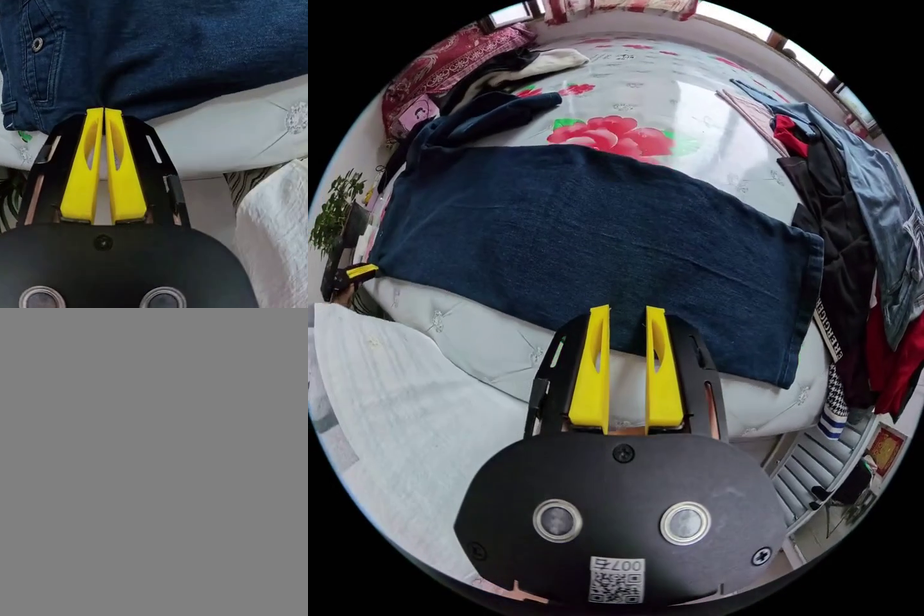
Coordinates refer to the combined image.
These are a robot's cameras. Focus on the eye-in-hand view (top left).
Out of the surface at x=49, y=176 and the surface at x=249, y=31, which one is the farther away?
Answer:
the surface at x=249, y=31
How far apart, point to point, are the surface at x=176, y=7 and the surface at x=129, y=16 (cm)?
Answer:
5.1 cm
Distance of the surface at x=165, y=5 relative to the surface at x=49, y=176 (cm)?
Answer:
18.2 cm
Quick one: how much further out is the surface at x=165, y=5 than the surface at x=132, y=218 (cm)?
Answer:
5.9 cm
